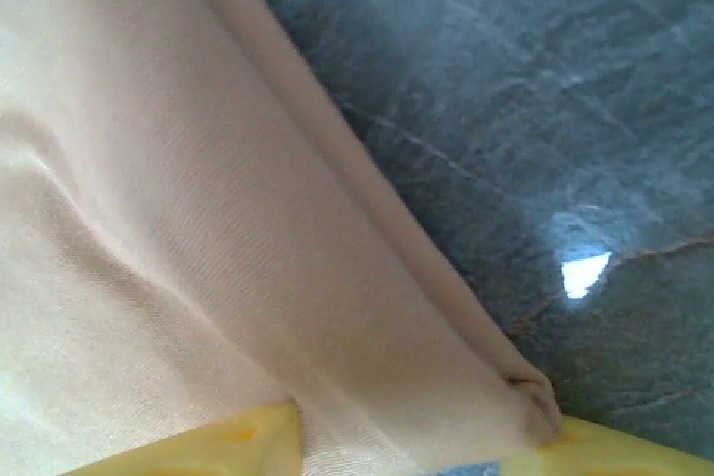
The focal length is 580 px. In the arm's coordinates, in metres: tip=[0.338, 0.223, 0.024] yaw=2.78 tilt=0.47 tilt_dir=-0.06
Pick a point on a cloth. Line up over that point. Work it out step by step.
Cloth: at (168, 246)
Spot straight below the gripper: (401, 428)
Error right in the image ≈ -0.034 m
Error up in the image ≈ 0.031 m
Image right, in the arm's axes = (cos(yaw), sin(yaw)) = (cos(2.78), sin(2.78)) = (-0.935, 0.354)
Image up, in the arm's axes = (-sin(yaw), cos(yaw)) = (-0.354, -0.935)
Move = error right × image right + error up × image up = -0.034 × (-0.935, 0.354) + 0.031 × (-0.354, -0.935) = (0.021, -0.041) m
Target = tip + move = (0.338, 0.223) + (0.021, -0.041) = (0.359, 0.182) m
Distance to move = √(0.021² + (-0.041)²) = 0.046 m
Lined up before the move (within 0.02 m)? 0.046 ≥ 0.02, so no
